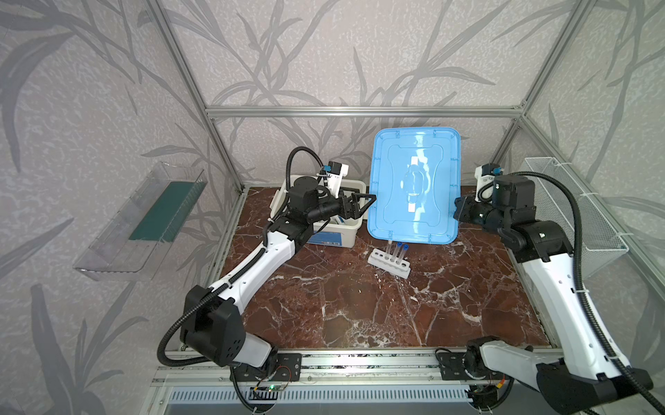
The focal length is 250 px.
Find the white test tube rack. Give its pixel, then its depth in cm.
(400, 267), 92.4 cm
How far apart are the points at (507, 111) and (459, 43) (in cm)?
33.4
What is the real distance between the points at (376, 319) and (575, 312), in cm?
56.4
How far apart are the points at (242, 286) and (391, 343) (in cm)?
55.8
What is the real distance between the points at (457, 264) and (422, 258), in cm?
13.4
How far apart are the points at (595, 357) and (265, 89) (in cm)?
108.1
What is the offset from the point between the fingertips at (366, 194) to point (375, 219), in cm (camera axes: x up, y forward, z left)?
-7.1, 1.8, -2.9
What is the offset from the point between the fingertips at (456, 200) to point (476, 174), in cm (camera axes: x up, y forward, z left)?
6.3, -8.5, -1.4
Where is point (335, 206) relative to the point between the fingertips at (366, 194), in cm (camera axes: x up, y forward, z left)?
-3.4, -6.6, 8.7
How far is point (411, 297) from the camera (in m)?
0.895
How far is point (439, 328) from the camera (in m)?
0.833
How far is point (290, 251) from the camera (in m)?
0.564
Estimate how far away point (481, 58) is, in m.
0.855
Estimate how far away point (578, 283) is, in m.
0.411
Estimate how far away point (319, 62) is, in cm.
85.9
